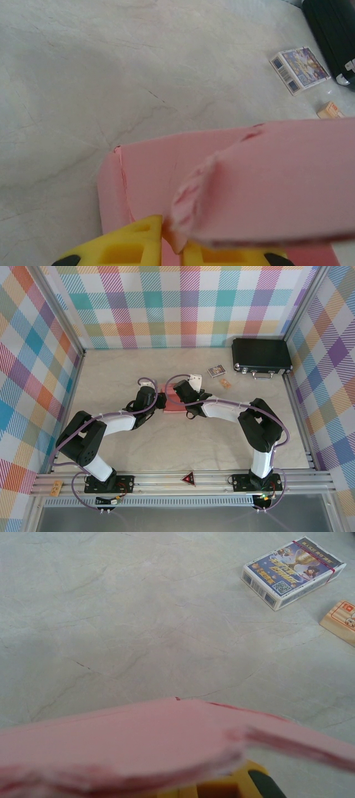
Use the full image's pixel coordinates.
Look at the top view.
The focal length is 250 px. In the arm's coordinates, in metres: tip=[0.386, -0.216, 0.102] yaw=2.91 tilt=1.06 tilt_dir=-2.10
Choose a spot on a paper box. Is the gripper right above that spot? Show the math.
Paper box: pixel (273, 178)
Going straight down, the gripper lands at: (170, 229)
Offset right in the image ≈ 0.005 m
Offset up in the image ≈ 0.005 m
Image right, in the arm's axes = (cos(yaw), sin(yaw)) = (cos(2.91), sin(2.91)) = (-0.973, 0.230)
Image up, in the arm's axes = (-sin(yaw), cos(yaw)) = (-0.230, -0.973)
Move = offset right * image right + offset up * image up = 0.005 * (-0.973, 0.230) + 0.005 * (-0.230, -0.973) = (-0.006, -0.004) m
Goal = tip + move = (0.386, -0.216) + (-0.006, -0.004) = (0.380, -0.220) m
Distance to move = sqrt((-0.006)^2 + (-0.004)^2) = 0.007 m
Lined up (within 0.02 m)? 0.007 < 0.02, so yes
